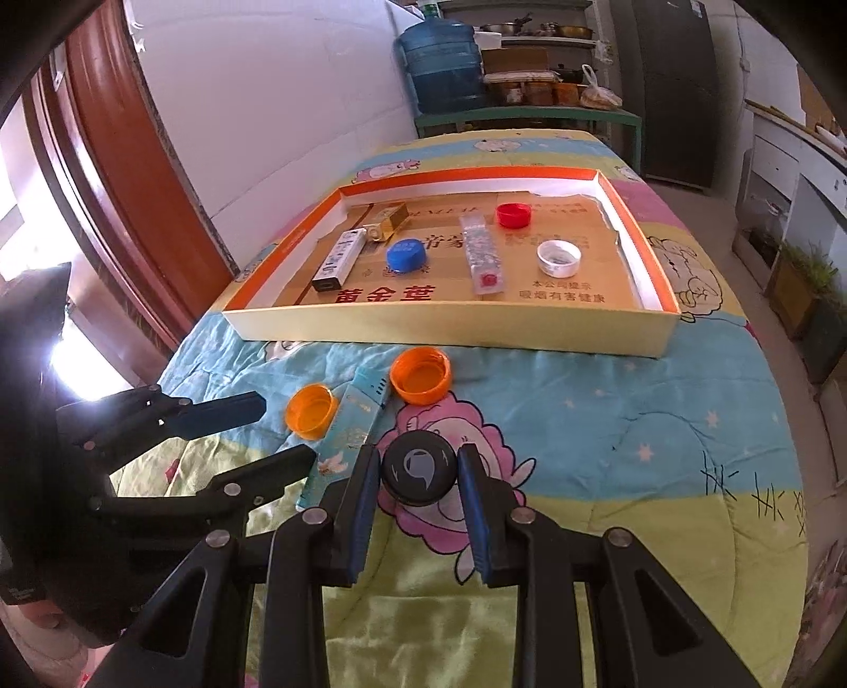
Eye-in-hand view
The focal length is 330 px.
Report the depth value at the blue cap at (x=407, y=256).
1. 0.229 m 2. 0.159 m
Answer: 1
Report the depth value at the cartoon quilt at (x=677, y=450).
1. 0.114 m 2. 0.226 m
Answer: 1
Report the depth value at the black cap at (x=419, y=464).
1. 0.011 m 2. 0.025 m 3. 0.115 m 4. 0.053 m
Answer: 3
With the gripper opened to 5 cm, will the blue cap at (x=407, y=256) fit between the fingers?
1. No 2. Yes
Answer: 2
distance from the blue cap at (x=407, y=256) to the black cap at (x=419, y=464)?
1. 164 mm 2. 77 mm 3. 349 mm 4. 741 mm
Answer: 1
